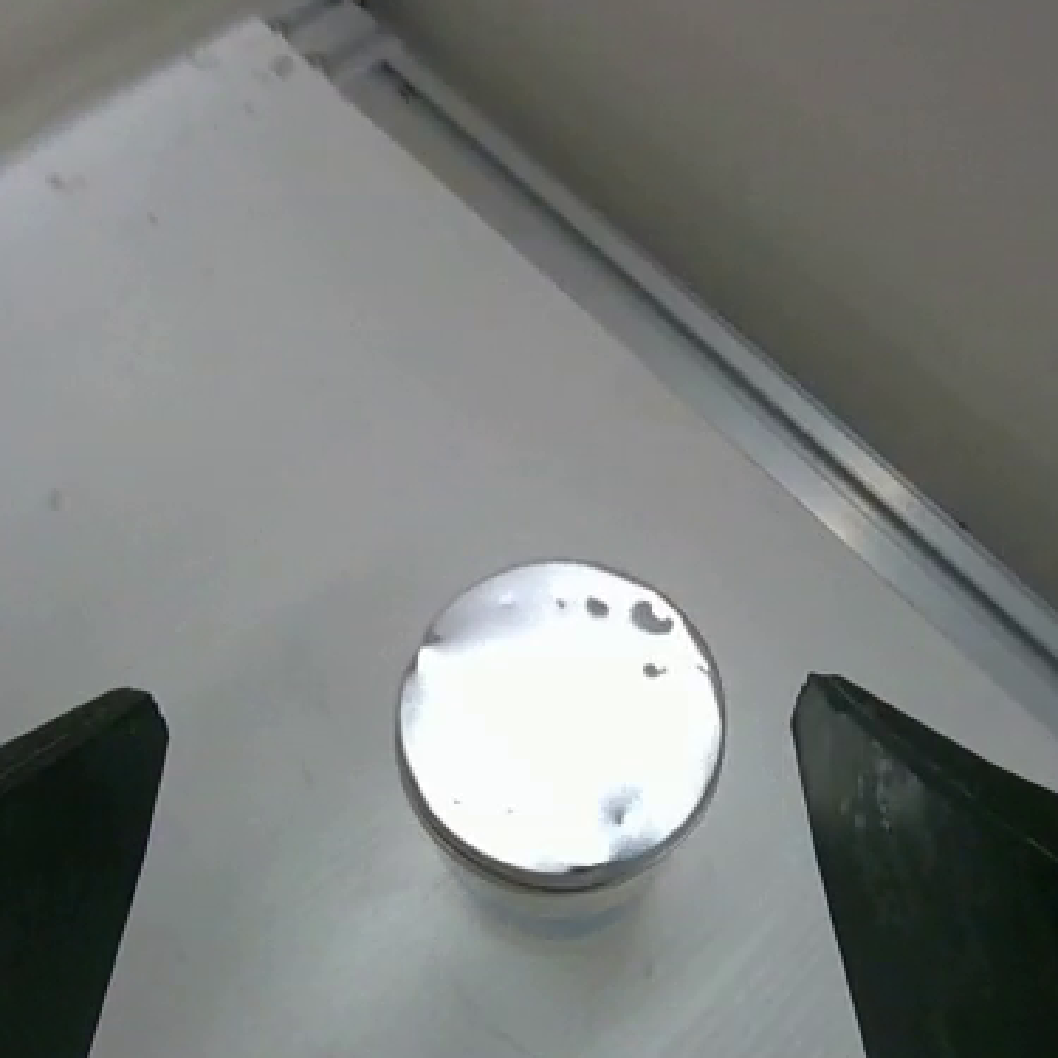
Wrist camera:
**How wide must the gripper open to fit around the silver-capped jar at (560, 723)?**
5.7 cm

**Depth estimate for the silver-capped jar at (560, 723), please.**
19.1 cm

